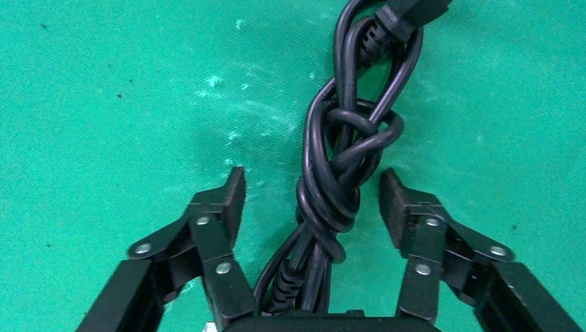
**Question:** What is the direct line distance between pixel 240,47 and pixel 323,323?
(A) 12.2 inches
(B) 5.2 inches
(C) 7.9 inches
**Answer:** (B)

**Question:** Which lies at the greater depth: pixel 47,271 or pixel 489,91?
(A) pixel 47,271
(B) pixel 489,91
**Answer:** (A)

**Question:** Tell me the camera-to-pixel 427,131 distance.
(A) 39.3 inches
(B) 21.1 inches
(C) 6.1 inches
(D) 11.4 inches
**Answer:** (C)

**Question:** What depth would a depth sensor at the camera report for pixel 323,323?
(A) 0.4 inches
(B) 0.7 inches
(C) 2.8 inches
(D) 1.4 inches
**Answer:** (C)

